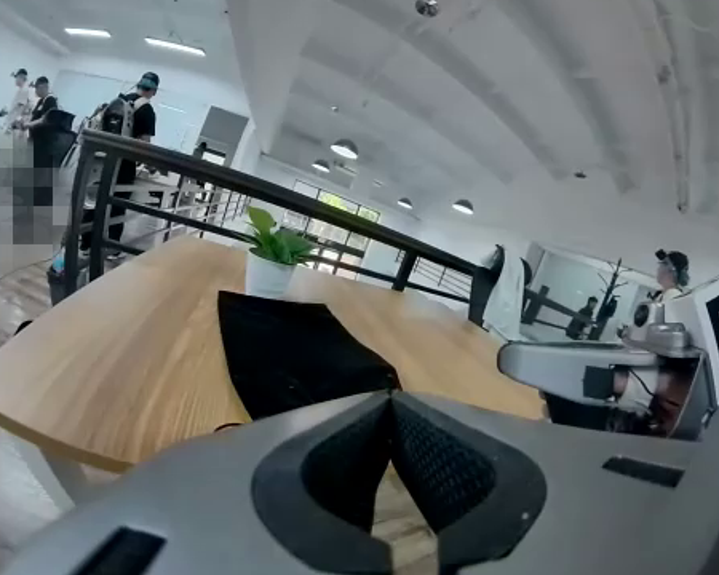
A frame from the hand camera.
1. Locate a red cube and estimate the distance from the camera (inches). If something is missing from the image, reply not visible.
not visible
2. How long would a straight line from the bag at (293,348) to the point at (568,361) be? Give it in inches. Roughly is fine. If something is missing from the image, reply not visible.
approximately 14 inches
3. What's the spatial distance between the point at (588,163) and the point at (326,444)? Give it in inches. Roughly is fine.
approximately 221 inches
